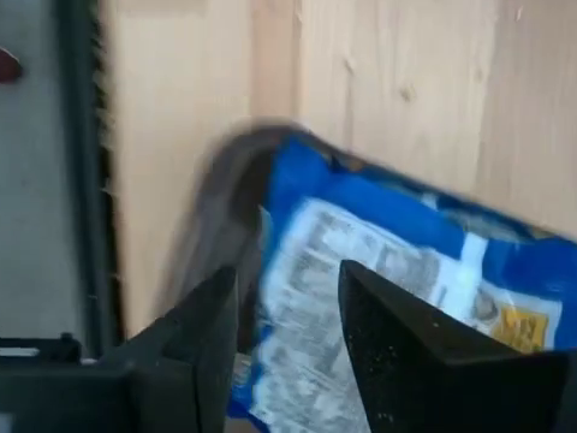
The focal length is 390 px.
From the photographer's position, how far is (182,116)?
0.612 feet

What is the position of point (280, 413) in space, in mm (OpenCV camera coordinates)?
(-3, 71, 141)

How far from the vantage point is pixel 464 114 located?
19.6 centimetres

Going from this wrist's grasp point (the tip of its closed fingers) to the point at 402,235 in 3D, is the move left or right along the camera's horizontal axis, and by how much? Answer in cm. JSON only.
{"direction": "right", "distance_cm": 3.9}

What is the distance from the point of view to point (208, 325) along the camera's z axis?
0.219ft

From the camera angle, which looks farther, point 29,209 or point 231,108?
point 29,209

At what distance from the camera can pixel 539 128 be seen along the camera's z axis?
0.657 feet

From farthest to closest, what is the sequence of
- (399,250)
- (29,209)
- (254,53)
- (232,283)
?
(29,209) > (254,53) > (399,250) > (232,283)

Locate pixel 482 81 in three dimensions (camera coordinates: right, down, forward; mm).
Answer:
(92, -64, 194)

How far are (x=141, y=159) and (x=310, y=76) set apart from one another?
92mm

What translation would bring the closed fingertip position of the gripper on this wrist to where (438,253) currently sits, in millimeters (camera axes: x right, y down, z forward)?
(52, -6, 32)

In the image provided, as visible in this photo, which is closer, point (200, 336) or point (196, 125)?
point (200, 336)

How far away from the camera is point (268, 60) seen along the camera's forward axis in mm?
184

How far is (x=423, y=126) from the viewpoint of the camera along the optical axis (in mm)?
196

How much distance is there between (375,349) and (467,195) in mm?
146

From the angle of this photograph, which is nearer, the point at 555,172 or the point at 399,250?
the point at 399,250

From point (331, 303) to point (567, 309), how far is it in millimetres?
85

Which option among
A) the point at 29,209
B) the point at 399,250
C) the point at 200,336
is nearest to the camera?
the point at 200,336

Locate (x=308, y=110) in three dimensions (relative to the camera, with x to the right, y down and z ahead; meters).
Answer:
(0.009, -0.051, 0.190)

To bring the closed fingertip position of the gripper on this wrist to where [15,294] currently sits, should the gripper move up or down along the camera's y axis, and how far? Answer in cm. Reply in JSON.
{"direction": "down", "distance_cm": 17.0}

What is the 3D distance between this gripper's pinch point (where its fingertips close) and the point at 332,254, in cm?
3.4

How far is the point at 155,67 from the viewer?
181mm

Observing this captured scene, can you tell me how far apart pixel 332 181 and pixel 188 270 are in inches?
3.99

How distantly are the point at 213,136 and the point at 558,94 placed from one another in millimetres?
167

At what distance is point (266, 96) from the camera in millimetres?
188

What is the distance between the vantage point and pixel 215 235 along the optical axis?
7.84 inches

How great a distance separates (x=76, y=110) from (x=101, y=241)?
0.217ft
